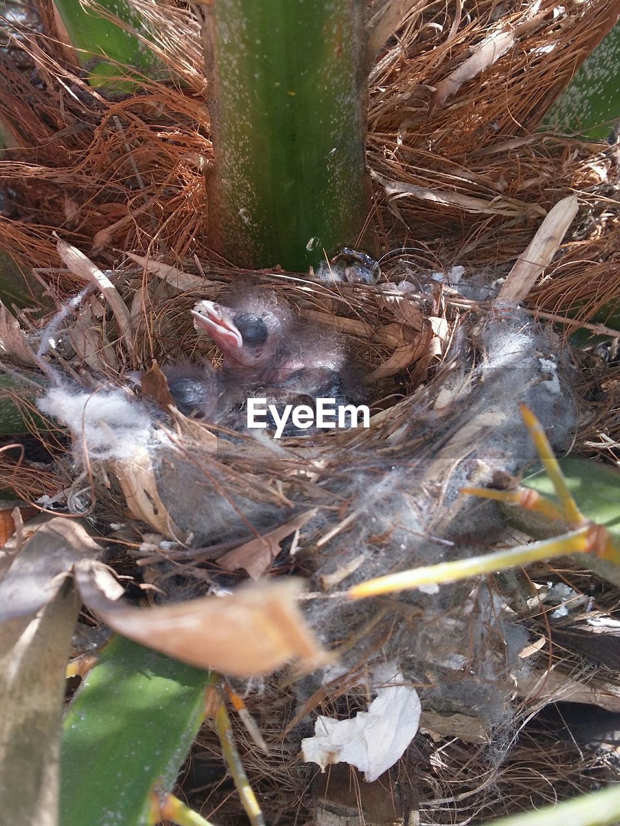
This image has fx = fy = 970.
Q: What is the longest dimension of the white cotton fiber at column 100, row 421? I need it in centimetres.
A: About 2.7 cm
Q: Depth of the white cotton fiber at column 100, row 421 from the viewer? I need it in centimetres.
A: About 21.4 cm
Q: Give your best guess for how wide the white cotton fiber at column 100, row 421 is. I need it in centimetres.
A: About 1.8 cm
